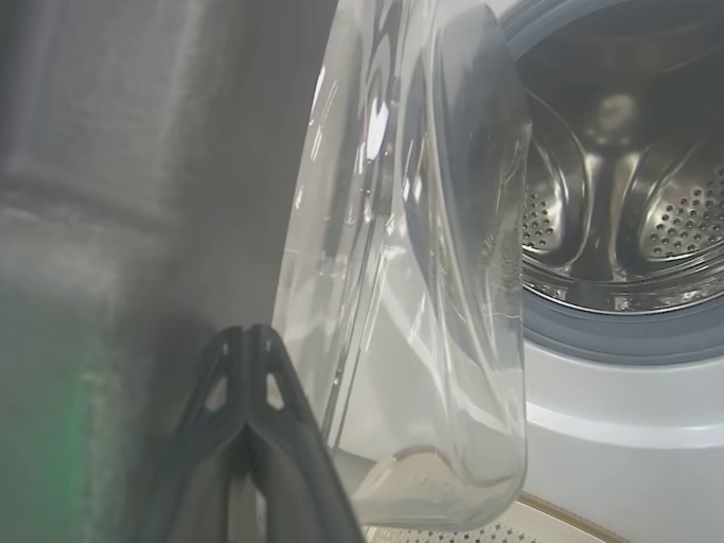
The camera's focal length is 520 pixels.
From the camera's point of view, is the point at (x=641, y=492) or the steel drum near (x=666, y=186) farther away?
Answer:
point at (x=641, y=492)
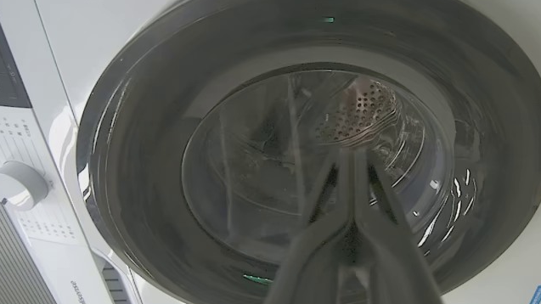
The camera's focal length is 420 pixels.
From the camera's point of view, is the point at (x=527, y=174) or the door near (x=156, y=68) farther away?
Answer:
point at (x=527, y=174)
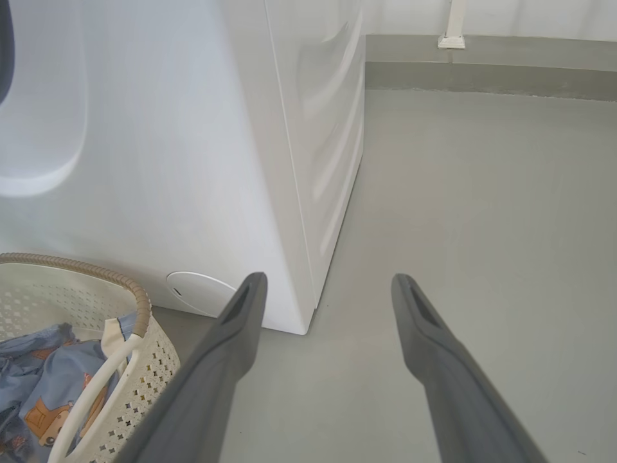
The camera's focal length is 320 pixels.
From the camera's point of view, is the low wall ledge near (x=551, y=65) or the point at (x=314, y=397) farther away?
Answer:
low wall ledge near (x=551, y=65)
